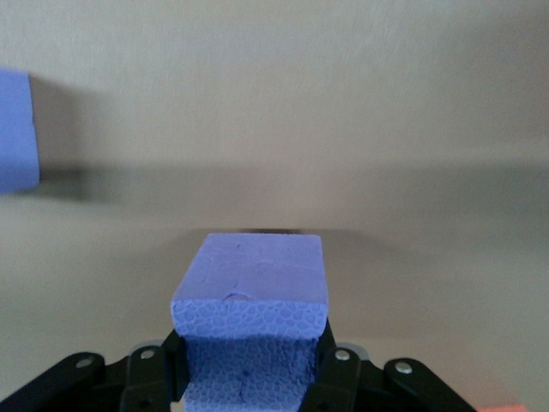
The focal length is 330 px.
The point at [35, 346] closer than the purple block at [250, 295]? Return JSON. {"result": false}
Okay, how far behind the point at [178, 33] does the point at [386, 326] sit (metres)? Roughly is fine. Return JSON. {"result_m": 0.05}
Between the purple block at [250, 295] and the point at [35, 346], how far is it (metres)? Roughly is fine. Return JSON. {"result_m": 0.20}
